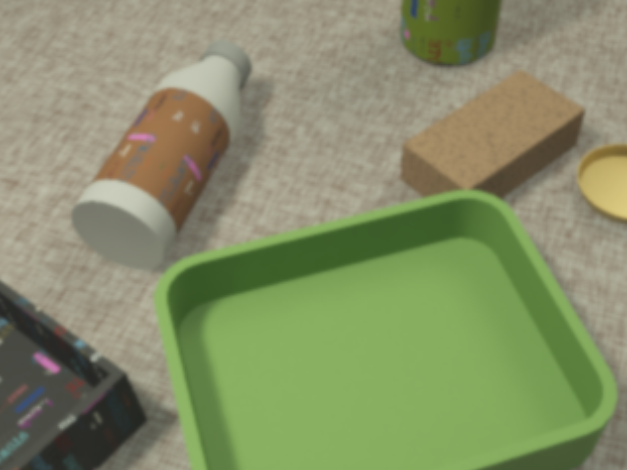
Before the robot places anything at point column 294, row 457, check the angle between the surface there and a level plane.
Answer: 0 deg
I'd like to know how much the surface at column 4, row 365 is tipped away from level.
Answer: 0 deg
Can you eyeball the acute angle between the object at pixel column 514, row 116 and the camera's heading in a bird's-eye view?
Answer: 54 deg
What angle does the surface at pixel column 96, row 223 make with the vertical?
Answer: 0 deg
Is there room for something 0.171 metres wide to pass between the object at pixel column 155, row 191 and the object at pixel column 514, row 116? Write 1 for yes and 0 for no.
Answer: 0
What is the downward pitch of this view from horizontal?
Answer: 48 deg
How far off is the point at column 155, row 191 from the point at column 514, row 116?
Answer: 0.208 metres
